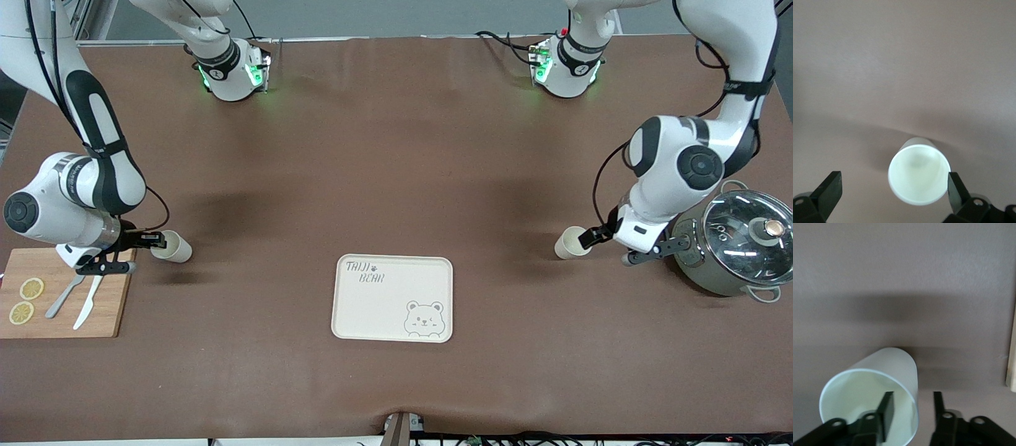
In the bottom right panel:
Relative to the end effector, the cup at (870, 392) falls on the left.
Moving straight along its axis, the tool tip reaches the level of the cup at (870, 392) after 2.5cm.
